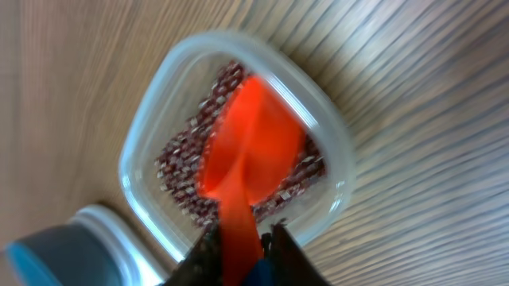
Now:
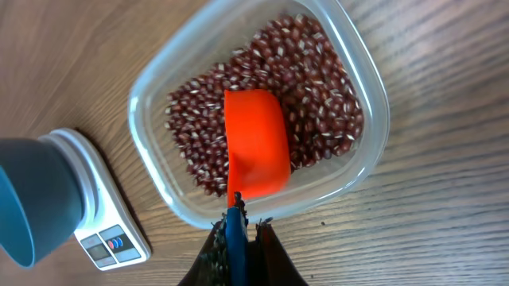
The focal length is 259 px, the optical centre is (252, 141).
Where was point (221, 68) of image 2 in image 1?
[194, 123]
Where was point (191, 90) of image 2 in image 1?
[173, 151]
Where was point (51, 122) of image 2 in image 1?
[76, 203]
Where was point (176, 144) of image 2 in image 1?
[176, 202]
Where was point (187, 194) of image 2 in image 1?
hidden
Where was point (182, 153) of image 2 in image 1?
[183, 210]
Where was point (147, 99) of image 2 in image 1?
[136, 172]
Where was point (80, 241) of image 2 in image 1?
out of view
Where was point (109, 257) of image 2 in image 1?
out of view
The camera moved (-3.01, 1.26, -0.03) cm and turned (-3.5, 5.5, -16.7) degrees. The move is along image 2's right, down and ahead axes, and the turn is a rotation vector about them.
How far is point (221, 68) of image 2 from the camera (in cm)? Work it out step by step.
Match in image 1: (194, 123)
Lens distortion: small
Corrected for the turn = (194, 123) rotated by (3.5, -5.5, 16.7) degrees = (177, 86)
Shift in x = 177 − 221 = -44 px
Pixels from centre = 177 − 252 = -75 px
Depth = (focal length × move right − pixels from centre × move ahead) / shift = (259 × (-3.01) − (-75) × (-0.03)) / (-44) = (-779.59 − 2.25) / (-44) = -781.84 / (-44) = 17.8 cm
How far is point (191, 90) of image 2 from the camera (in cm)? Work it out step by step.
Match in image 1: (173, 151)
Lens distortion: small
Corrected for the turn = (173, 151) rotated by (3.5, -5.5, 16.7) degrees = (148, 108)
Shift in x = 148 − 191 = -43 px
Pixels from centre = 148 − 252 = -104 px
Depth = (focal length × move right − pixels from centre × move ahead) / shift = (259 × (-3.01) − (-104) × (-0.03)) / (-43) = (-779.59 − 3.12) / (-43) = -782.71 / (-43) = 18.2 cm
